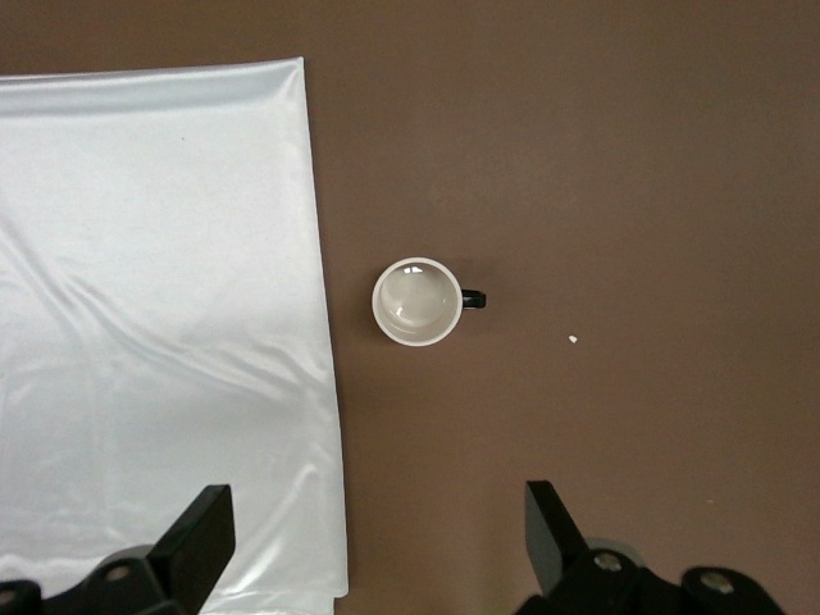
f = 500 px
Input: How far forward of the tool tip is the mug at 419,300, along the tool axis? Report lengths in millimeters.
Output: 446 millimeters.
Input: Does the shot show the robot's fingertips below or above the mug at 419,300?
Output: Below.
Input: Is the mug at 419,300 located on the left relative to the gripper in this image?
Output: No.
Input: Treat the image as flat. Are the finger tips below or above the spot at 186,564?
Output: Above.
